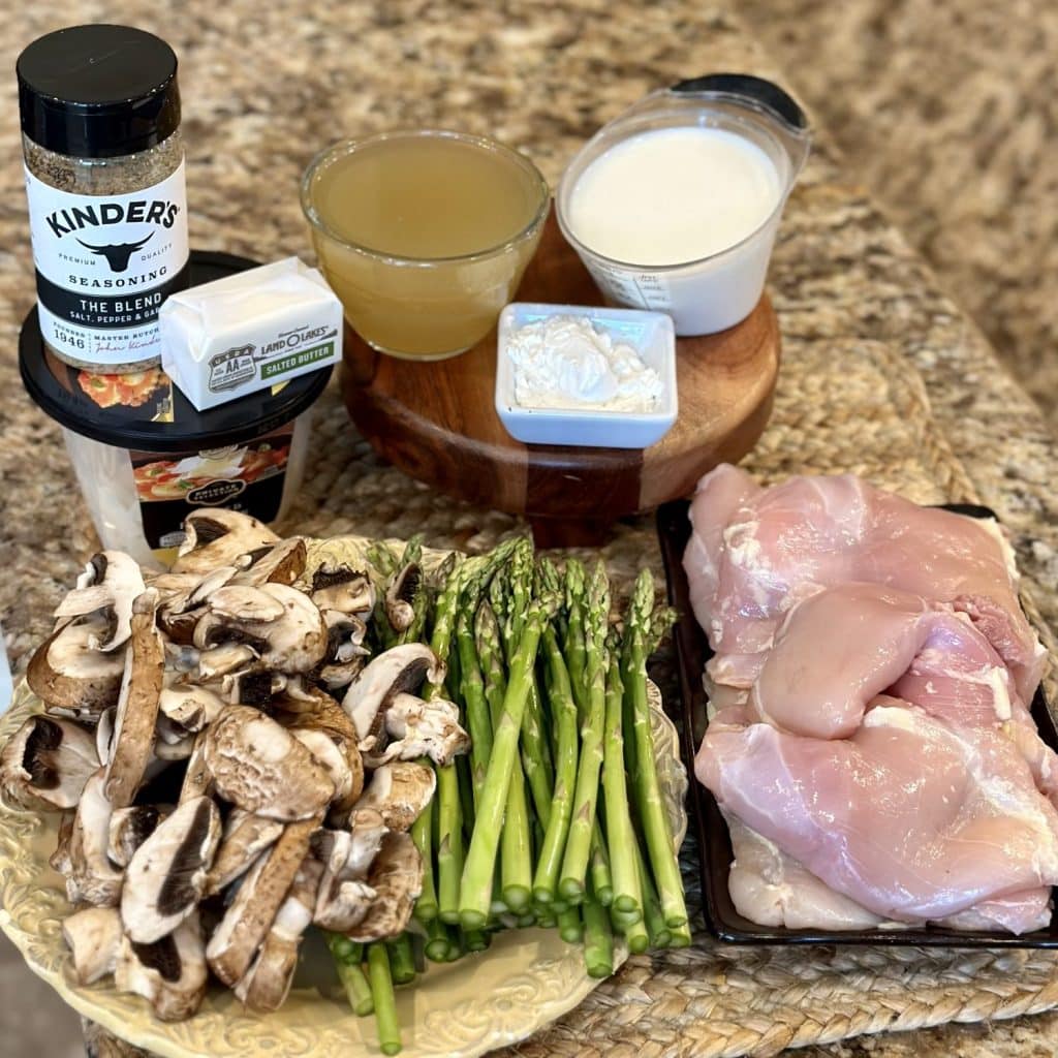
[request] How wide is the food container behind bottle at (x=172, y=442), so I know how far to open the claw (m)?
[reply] approx. 0.125 meters
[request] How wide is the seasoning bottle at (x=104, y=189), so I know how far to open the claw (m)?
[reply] approx. 0.056 meters
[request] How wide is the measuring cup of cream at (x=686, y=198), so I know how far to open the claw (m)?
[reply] approx. 0.093 meters
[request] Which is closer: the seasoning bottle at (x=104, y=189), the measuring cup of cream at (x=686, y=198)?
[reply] the seasoning bottle
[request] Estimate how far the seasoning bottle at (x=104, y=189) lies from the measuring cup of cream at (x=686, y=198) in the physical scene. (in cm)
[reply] approx. 27.0 centimeters
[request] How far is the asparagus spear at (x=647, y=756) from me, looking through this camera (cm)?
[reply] approx. 79.8 centimeters
